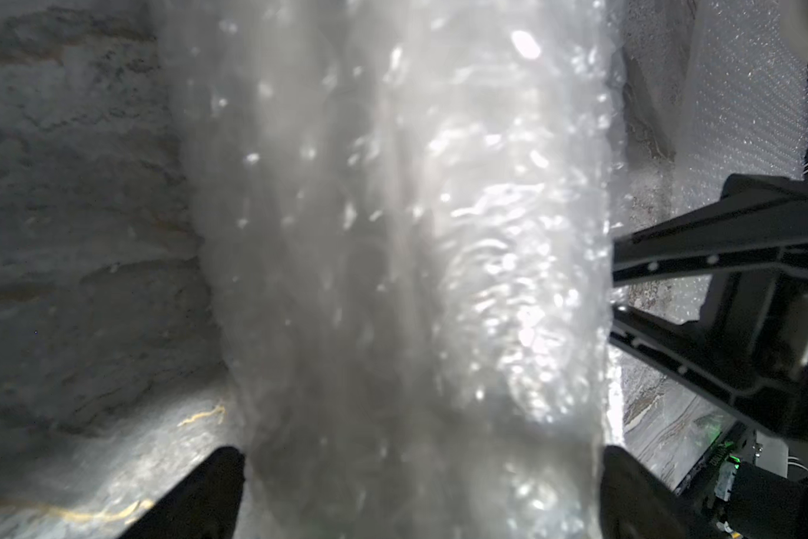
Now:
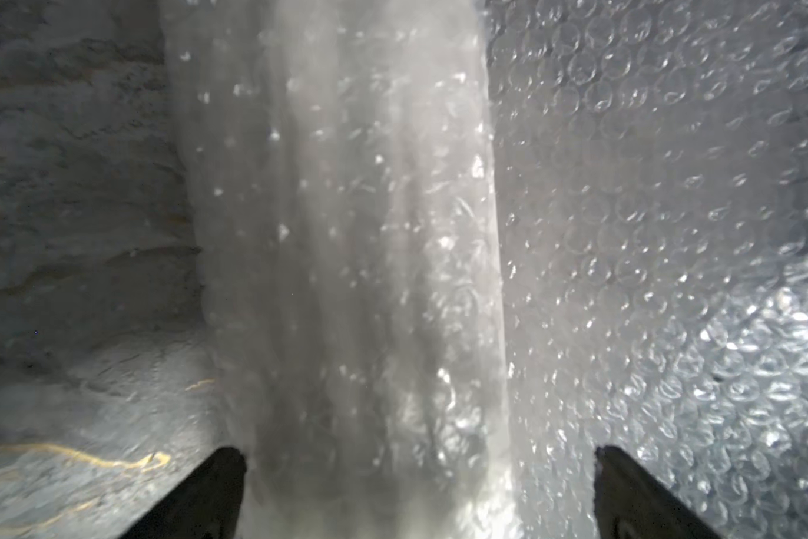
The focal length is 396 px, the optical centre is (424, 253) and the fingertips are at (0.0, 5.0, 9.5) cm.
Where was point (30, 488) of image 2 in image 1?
out of view
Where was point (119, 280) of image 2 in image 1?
[97, 300]
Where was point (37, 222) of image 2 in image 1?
out of view
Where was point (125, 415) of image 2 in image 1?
[105, 459]
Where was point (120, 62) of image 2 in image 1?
[97, 37]
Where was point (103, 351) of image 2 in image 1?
[77, 385]
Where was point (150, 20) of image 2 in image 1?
out of view
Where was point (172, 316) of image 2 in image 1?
[162, 340]
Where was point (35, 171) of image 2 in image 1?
out of view
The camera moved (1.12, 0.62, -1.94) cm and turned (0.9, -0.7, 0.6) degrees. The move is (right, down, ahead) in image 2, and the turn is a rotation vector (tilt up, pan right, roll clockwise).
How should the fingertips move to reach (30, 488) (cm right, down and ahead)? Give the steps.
Match in image 1: out of view, so can't triangulate
Depth: about 11.3 cm
Right of the camera: about -11.3 cm
Down from the camera: about 6.3 cm
From the fingertips = (right, down, depth) - fingertips = (-11.3, 6.3, 11.3) - (0.0, 5.0, 9.5) = (-11.3, 1.3, 1.8) cm
Between the fingers? no
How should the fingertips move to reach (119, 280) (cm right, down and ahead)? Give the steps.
Match in image 1: (97, 300)
Lens distortion: small
Without the rotation = (97, 300) rotated by (-0.9, 0.7, -0.6) degrees = (105, 309)
Shift in y = 309 - 280 = 29 px
Pixels from centre = 309 - 253 = 56 px
Depth = (focal length * move down - pixels from centre * move ahead) / shift = (396 * 0.62 - 56 * (-1.94)) / 29 = (245.52 - (-108.64)) / 29 = 354.16 / 29 = 12.2 cm
Right of the camera = (x - centre x) * depth / focal length = (119 - 424) * 12.2 / 396 = -9.4 cm
Down from the camera = (y - centre y) * depth / focal length = (280 - 253) * 12.2 / 396 = 0.8 cm
From the fingertips = (right, down, depth) - fingertips = (-9.4, 0.8, 12.2) - (0.0, 5.0, 9.5) = (-9.4, -4.2, 2.7) cm
Between the fingers? no
